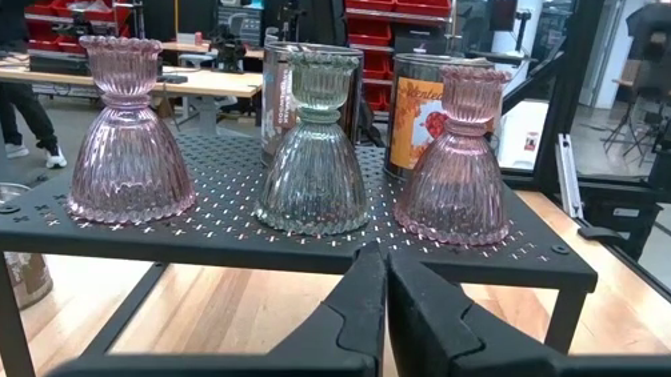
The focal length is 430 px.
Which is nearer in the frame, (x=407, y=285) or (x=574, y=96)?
(x=407, y=285)

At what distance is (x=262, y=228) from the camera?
0.232 metres

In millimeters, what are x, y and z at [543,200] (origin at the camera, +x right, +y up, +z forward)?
(348, -20, 710)

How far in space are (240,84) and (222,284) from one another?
180.6 cm

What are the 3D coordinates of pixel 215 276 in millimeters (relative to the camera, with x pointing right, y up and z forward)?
(-118, -87, 428)

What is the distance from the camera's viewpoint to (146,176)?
223mm

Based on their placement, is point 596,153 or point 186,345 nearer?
point 186,345

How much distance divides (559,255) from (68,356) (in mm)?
339

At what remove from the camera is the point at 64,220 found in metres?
0.221

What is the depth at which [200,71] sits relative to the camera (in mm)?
2363

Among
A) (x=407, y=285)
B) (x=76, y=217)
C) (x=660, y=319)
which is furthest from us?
(x=660, y=319)

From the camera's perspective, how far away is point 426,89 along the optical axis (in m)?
0.306

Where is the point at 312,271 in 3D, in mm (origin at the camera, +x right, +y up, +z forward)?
(-11, -41, 212)

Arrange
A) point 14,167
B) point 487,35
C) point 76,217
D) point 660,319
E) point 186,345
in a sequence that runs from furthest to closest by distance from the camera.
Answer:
point 487,35 > point 14,167 > point 660,319 > point 186,345 > point 76,217

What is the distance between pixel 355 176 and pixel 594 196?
2.212ft

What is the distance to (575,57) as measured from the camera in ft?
2.185

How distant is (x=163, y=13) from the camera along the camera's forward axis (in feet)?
12.126

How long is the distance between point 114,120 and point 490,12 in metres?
3.892

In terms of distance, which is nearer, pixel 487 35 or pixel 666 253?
pixel 666 253

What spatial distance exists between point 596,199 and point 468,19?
10.808 feet

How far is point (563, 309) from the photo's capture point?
0.707 ft

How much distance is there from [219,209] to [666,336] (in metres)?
0.414

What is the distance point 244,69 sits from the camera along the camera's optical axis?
8.880 feet
